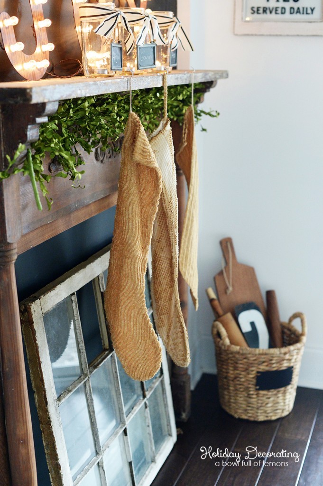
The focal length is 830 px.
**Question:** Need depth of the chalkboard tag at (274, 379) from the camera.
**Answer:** Around 8.6 feet.

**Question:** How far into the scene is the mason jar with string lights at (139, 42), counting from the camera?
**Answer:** The mason jar with string lights at (139, 42) sits about 6.5 feet away.

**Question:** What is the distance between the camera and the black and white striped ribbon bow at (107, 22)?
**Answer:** Roughly 6.1 feet from the viewpoint.

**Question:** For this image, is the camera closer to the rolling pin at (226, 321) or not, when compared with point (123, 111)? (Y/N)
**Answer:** N

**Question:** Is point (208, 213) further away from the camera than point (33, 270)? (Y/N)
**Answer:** Y

